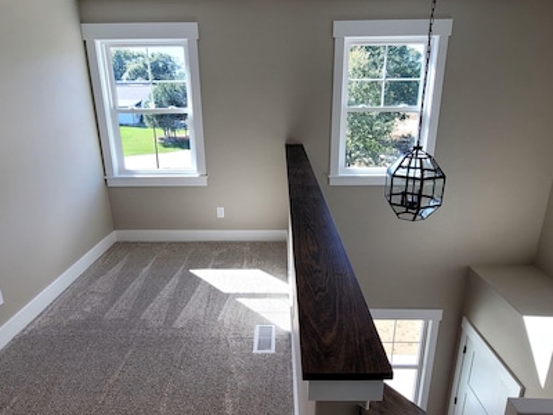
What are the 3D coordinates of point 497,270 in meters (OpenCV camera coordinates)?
(2.28, 0.65, 3.79)

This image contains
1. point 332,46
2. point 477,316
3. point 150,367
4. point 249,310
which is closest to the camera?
point 150,367

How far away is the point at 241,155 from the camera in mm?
3485

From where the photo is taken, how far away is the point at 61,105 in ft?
9.09

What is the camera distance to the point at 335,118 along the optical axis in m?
3.37

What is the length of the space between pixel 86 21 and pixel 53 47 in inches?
22.2

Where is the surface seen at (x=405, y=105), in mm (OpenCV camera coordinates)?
(1220, -963, 3416)

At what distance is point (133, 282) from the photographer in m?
2.91

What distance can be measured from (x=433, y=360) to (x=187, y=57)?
4231mm

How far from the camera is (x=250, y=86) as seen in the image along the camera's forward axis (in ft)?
10.7

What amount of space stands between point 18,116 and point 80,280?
1.37 metres

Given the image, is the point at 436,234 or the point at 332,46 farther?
the point at 436,234

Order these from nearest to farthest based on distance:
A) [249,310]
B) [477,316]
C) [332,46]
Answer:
1. [249,310]
2. [332,46]
3. [477,316]

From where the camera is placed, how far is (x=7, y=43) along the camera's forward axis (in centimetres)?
218

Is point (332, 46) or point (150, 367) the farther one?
point (332, 46)

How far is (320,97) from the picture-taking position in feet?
10.9

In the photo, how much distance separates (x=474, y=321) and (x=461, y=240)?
33.7 inches

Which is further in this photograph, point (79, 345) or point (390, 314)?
point (390, 314)

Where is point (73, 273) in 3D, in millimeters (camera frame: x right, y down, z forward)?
(-1682, 544, 2939)

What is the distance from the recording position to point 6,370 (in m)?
2.02

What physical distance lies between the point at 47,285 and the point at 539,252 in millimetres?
4543

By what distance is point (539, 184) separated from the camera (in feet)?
11.7

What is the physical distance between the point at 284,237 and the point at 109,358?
2.04 meters
